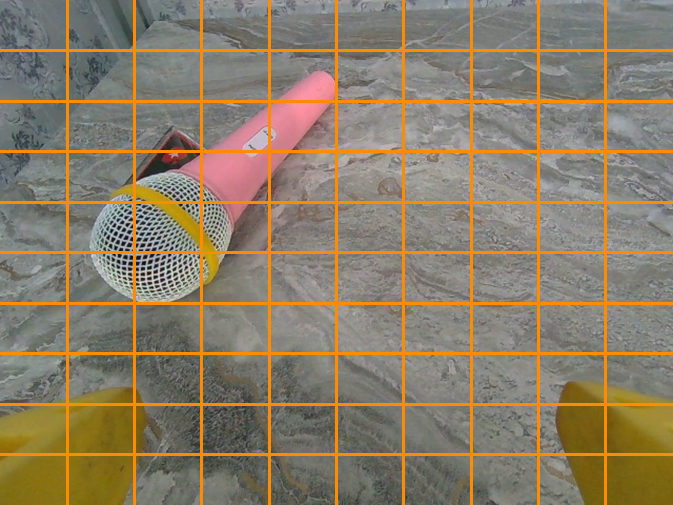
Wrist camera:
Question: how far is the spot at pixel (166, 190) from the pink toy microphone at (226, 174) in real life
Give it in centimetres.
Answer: 3

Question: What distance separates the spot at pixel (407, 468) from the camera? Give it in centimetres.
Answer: 14

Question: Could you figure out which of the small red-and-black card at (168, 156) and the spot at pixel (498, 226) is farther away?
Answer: small red-and-black card at (168, 156)

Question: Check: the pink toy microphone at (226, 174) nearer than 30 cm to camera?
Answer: yes

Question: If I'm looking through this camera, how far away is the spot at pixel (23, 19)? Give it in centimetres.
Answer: 32

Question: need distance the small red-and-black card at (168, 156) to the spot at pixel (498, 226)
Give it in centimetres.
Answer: 19

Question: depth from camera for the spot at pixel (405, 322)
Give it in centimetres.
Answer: 17

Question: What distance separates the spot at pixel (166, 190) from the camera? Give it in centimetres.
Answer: 16

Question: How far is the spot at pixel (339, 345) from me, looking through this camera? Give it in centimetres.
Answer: 17

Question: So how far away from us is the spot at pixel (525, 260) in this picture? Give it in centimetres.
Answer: 18

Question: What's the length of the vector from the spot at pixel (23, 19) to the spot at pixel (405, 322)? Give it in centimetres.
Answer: 38

